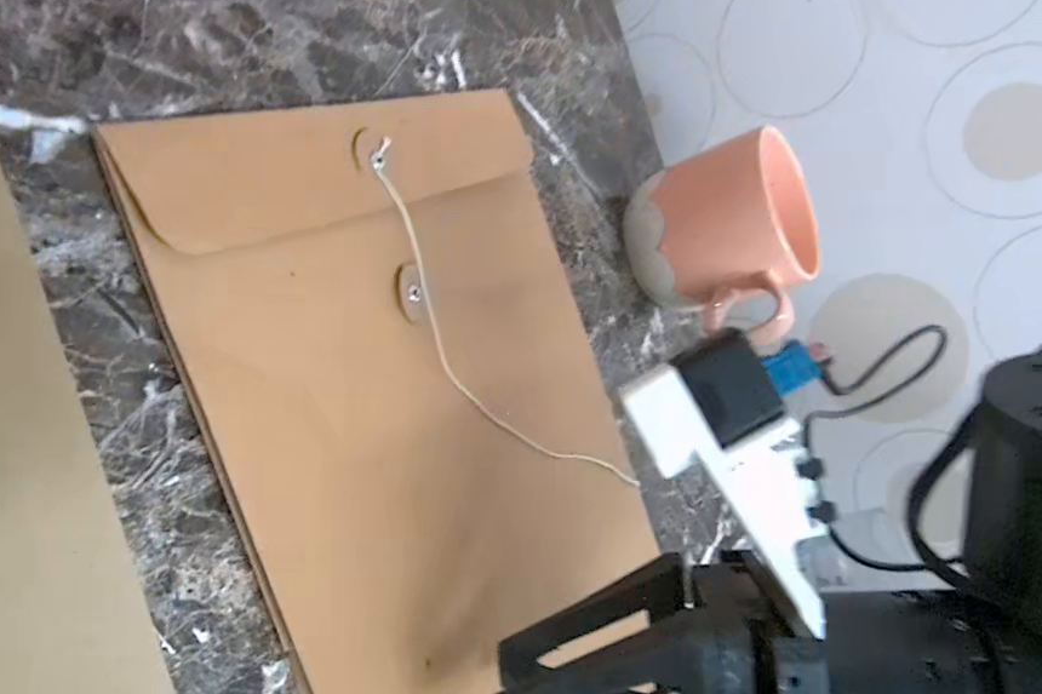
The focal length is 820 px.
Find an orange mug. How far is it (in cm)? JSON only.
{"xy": [722, 217], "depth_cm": 46.7}
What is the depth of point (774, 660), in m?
0.233
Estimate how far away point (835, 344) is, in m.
0.617
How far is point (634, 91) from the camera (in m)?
0.588
